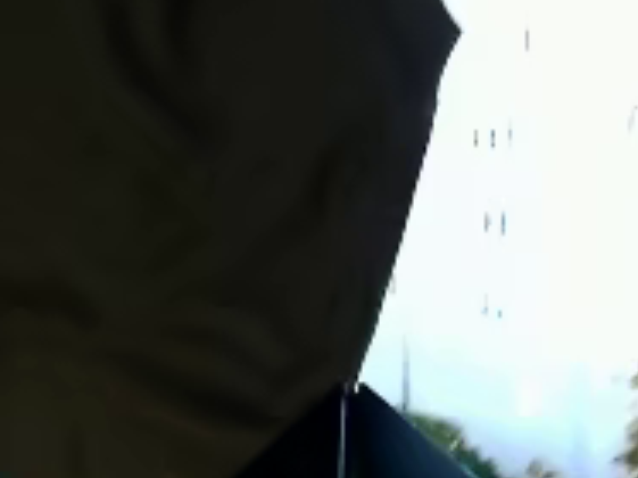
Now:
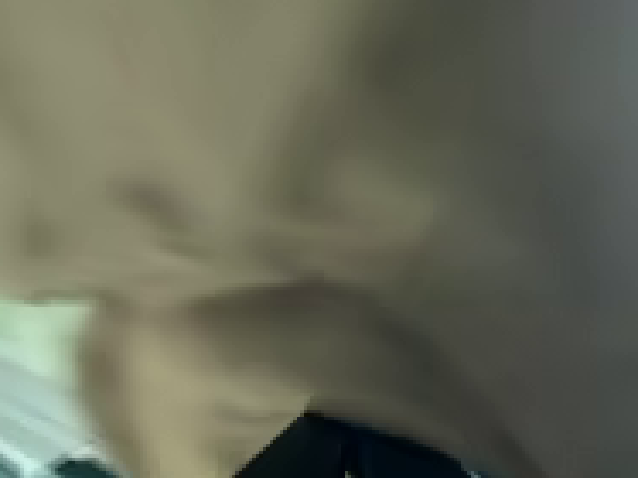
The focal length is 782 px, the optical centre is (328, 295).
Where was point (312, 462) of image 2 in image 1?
on the gripper
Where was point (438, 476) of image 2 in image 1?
on the gripper
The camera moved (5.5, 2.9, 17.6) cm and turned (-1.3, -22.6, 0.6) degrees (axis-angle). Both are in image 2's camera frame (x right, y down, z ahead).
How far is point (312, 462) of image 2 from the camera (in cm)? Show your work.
In image 1: it moves with the camera, so can't triangulate
Depth by eye: about 14.6 cm
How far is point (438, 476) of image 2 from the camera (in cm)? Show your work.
In image 1: it moves with the camera, so can't triangulate
Depth by eye: about 14.7 cm
